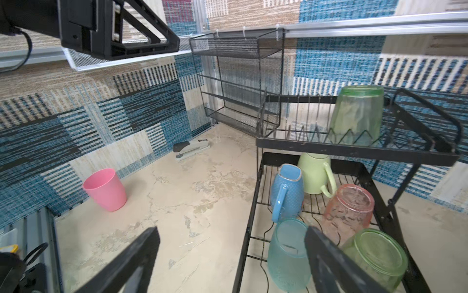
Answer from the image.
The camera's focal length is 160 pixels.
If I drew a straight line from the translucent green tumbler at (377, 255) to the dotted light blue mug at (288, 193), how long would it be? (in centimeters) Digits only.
16.2
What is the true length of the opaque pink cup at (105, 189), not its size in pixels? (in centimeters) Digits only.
12.3
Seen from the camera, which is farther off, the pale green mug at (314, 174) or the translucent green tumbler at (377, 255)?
pale green mug
